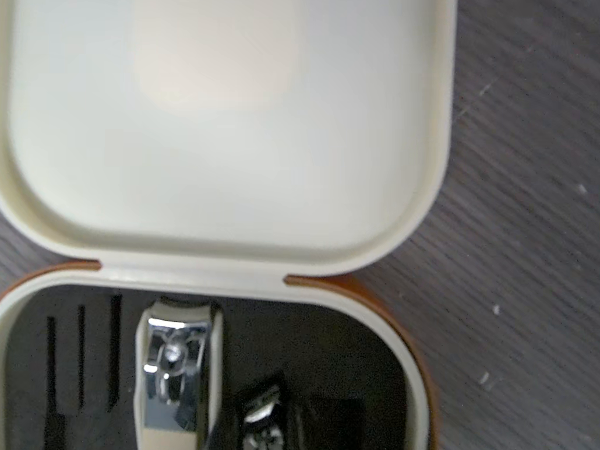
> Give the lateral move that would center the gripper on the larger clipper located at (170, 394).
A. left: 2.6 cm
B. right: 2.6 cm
A.
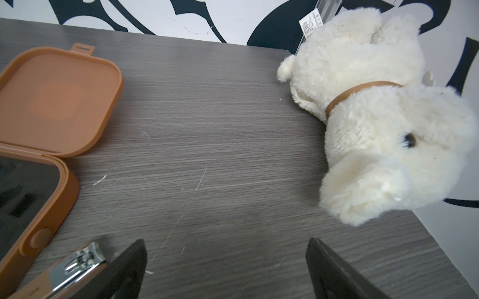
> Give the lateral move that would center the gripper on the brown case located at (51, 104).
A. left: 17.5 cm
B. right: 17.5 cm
A.
